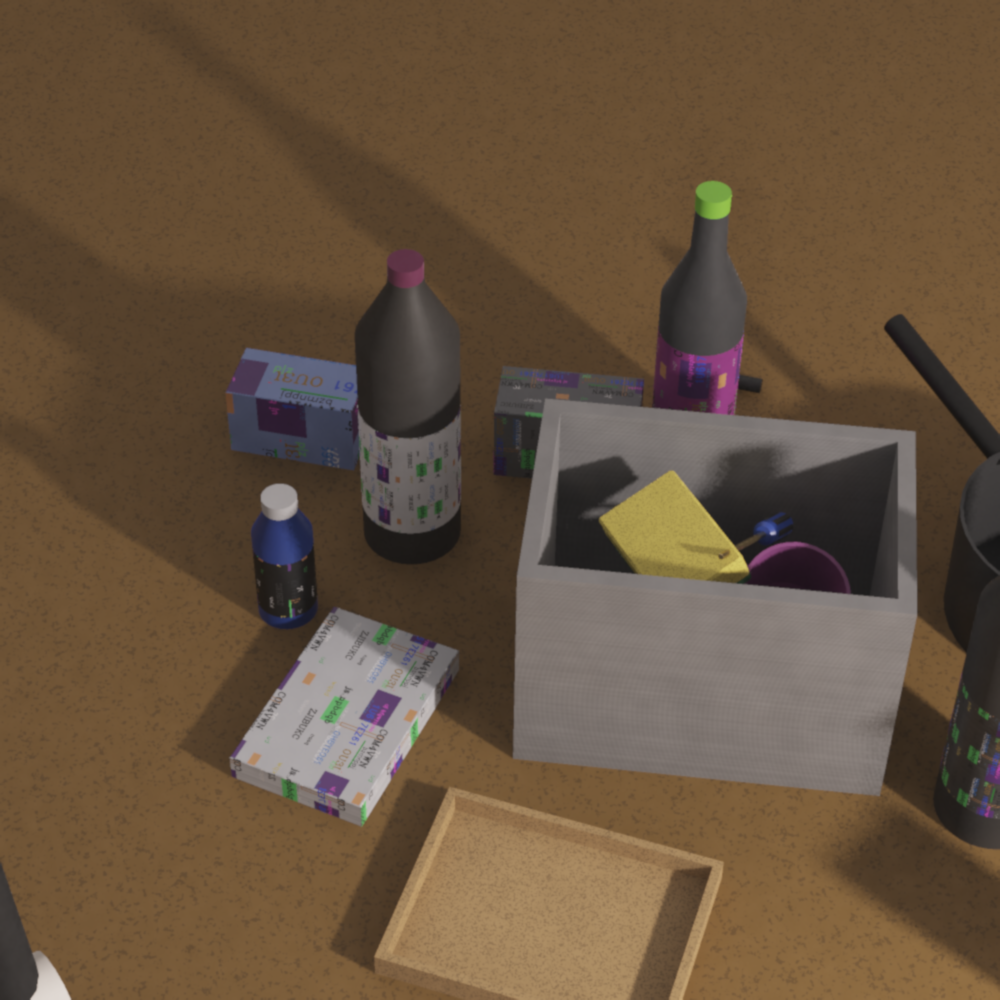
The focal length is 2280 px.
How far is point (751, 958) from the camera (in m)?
1.745
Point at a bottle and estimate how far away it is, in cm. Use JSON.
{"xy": [702, 317], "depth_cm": 198.0}
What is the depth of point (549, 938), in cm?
175.2
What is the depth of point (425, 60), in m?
2.586
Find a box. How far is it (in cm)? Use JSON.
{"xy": [345, 715], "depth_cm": 187.6}
